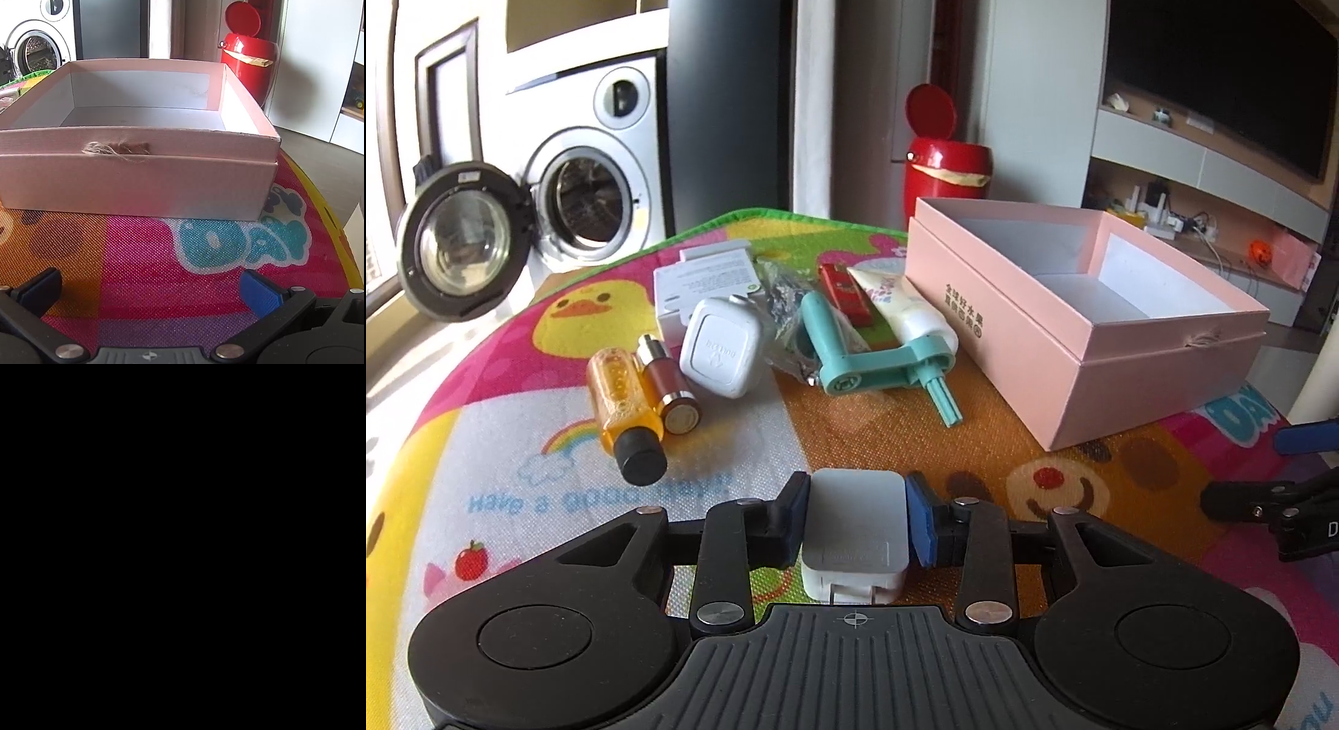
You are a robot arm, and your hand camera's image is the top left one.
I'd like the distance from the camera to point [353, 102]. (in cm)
146.3 cm
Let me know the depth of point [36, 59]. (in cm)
132.1 cm
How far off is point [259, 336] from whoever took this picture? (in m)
0.061 m
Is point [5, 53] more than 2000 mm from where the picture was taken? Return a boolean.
False
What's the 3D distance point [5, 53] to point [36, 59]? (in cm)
20.1 cm
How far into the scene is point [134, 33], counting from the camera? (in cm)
108.2 cm
